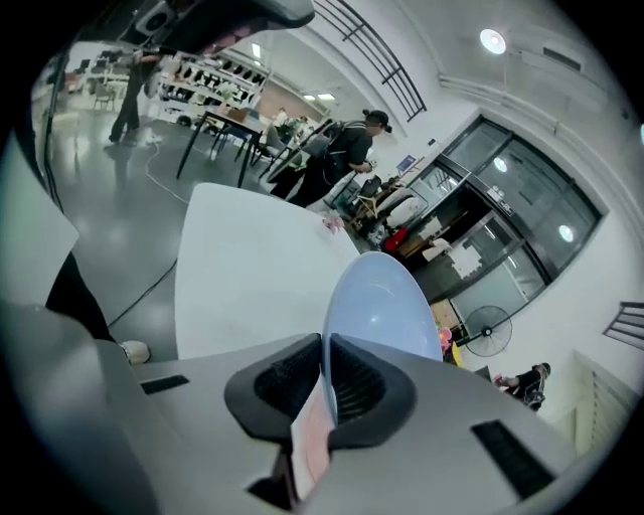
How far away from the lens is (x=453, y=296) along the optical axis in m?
2.607

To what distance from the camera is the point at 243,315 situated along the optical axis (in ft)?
0.818

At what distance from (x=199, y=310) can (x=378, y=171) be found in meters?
4.977

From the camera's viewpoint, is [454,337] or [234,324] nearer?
[234,324]

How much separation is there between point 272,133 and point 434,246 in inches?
152.46

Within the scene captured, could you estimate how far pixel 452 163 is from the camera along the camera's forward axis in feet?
8.963

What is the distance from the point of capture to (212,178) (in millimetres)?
1545

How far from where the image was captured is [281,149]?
199.7 cm

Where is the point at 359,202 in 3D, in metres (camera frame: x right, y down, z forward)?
(0.635, -1.121, 2.783)

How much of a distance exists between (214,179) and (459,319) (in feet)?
15.692

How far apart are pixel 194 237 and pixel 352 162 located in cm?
131.4

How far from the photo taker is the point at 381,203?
3.400m

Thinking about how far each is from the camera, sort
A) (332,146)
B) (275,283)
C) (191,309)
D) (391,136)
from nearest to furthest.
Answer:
(191,309) → (275,283) → (332,146) → (391,136)

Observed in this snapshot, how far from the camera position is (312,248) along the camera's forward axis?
1.577ft

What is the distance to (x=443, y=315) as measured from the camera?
225.0 cm

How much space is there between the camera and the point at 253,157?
7.734 feet

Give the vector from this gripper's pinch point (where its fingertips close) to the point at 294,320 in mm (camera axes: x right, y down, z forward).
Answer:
(-60, 71, 200)

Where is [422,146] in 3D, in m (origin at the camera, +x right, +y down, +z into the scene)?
(2.495, -3.007, 3.051)

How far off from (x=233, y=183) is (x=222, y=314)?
7.179 ft

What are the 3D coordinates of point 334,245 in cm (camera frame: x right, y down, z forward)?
(3.1, -5.8, 57.3)

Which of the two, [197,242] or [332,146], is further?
[332,146]

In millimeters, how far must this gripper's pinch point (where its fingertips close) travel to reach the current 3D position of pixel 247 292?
229

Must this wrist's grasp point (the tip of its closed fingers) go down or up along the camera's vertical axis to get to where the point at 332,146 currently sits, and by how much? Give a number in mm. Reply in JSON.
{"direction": "up", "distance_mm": 1053}

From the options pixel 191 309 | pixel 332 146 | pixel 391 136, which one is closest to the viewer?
pixel 191 309

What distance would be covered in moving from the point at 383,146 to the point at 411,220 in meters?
2.673

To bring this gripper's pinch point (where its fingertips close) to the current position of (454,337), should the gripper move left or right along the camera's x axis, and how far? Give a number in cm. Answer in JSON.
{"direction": "right", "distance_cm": 260.1}

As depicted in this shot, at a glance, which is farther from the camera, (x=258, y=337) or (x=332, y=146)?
(x=332, y=146)
